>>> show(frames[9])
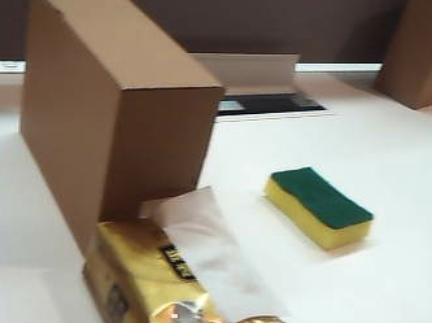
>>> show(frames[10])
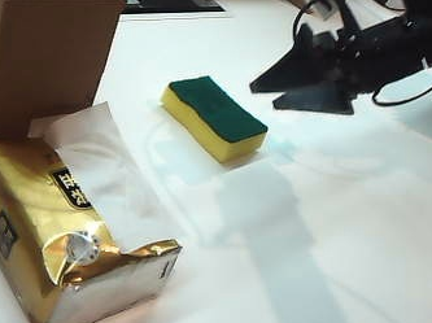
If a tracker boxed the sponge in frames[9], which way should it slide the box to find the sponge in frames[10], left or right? left
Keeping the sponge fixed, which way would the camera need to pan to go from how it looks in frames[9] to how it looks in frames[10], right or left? right
